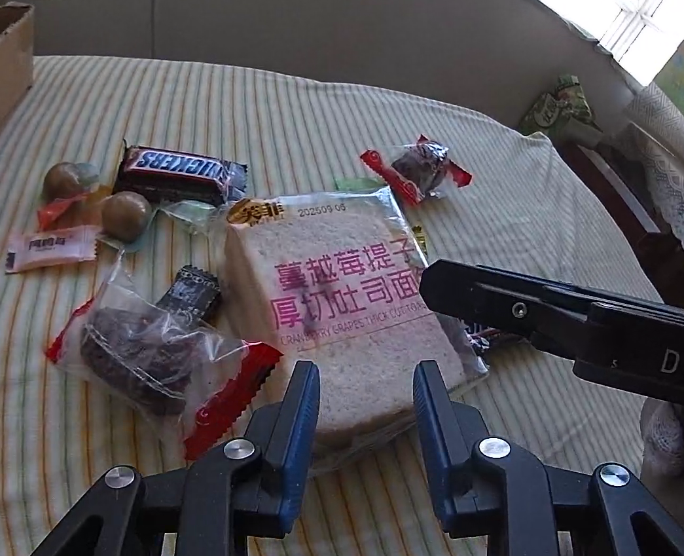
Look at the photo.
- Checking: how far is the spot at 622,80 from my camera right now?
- Approximately 0.834 m.
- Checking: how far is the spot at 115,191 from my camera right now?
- Approximately 0.179 m.
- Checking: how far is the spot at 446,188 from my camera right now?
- Approximately 0.310 m.
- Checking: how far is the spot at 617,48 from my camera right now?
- Approximately 1.497 m.
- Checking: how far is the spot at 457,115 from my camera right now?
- Approximately 0.408 m.
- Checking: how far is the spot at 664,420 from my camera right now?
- Approximately 0.087 m.
